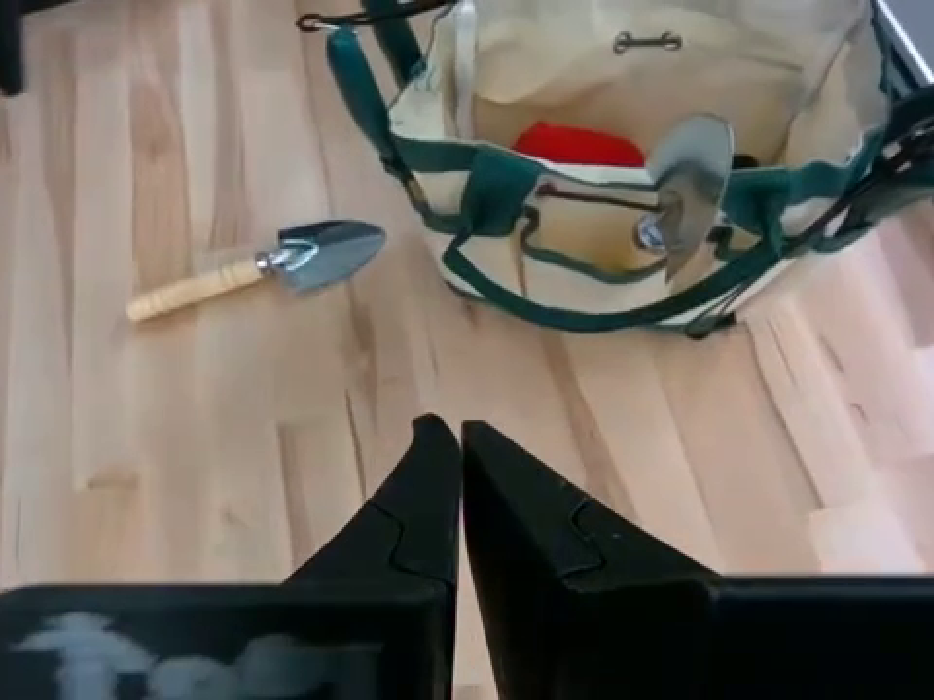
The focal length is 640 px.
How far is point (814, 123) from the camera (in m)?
0.272
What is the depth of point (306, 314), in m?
0.396
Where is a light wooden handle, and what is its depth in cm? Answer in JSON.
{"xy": [238, 275], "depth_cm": 40.9}
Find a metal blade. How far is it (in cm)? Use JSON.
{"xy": [349, 242], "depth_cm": 40.1}
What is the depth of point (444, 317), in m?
0.382
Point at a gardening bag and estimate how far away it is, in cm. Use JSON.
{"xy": [773, 65], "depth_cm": 28.6}
